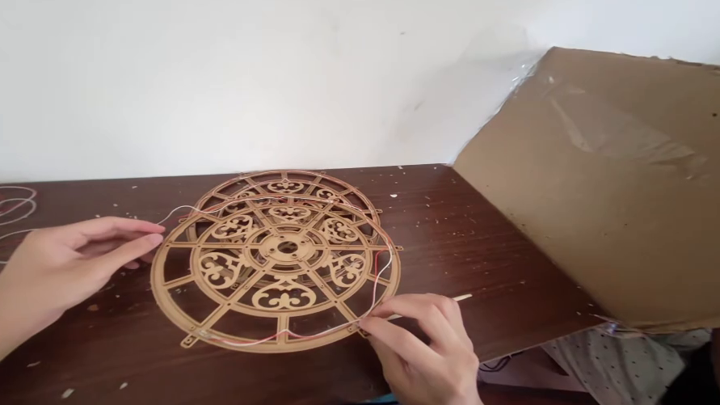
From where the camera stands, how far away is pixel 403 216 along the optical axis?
42.1 cm

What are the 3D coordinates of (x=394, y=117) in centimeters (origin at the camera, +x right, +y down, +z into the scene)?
(5.2, -17.9, 41.8)

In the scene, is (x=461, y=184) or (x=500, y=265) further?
(x=461, y=184)

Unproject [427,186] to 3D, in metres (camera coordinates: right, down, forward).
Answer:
(0.123, -0.040, 0.499)

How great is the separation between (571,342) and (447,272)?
1.842 ft

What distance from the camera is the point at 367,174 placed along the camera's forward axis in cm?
49.0

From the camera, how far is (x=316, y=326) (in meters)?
0.261

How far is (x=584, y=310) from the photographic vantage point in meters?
0.369

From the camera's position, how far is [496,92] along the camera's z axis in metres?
0.433

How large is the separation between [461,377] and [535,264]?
0.289m

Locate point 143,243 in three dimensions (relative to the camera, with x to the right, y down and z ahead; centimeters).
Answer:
(-22.1, 5.5, 24.4)

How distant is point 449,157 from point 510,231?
0.722ft

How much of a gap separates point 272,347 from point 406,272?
196 mm

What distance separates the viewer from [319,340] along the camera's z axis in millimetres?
205

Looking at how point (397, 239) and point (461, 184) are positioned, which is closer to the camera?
point (397, 239)

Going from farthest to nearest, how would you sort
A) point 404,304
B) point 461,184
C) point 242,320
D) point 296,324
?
1. point 461,184
2. point 242,320
3. point 296,324
4. point 404,304

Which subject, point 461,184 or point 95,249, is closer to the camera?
point 95,249

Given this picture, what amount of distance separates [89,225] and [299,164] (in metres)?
0.293

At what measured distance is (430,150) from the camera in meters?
0.518

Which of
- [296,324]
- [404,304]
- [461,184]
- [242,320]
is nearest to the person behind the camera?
[404,304]

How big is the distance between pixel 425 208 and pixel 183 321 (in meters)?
0.372

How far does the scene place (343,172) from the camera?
47.0cm

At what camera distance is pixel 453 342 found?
20.6 centimetres
